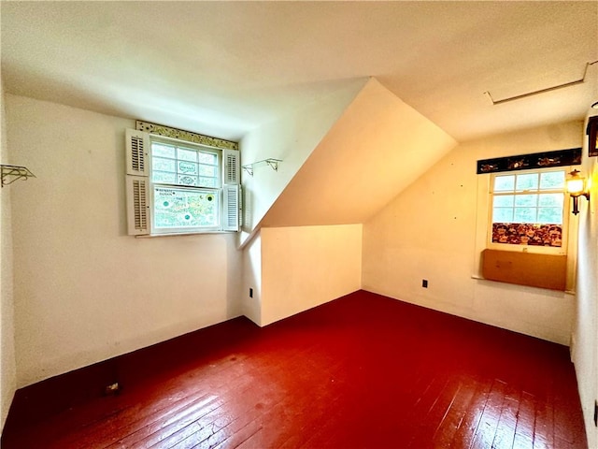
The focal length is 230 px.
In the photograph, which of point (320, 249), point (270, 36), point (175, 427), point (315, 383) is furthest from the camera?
point (320, 249)

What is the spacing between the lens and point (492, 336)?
2820 millimetres

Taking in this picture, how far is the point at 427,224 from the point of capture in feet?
12.1

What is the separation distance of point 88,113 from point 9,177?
2.68ft

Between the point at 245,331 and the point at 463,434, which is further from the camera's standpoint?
the point at 245,331

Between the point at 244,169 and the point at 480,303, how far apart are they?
3.68m

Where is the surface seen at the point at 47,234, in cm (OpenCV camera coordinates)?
(-221, 9, 204)

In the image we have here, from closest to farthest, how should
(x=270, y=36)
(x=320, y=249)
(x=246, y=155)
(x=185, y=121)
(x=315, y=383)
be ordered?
(x=270, y=36) < (x=315, y=383) < (x=185, y=121) < (x=246, y=155) < (x=320, y=249)

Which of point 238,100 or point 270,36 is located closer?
point 270,36

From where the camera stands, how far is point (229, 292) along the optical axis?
326 centimetres

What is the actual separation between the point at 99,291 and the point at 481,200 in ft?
15.2

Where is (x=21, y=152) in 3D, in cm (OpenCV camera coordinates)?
(-229, -60, 192)

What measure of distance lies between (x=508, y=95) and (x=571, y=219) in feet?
5.46

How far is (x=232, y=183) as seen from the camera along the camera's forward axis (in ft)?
10.1

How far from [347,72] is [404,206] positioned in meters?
2.77

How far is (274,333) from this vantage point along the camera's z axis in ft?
9.50

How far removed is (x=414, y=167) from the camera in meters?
3.34

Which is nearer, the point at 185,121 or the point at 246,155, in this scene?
the point at 185,121

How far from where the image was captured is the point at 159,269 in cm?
266

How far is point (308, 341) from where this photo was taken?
2.70m

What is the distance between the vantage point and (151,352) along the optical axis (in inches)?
98.1

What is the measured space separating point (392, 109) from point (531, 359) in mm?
2847

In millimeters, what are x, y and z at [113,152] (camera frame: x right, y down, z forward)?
(-1867, -719, 2342)
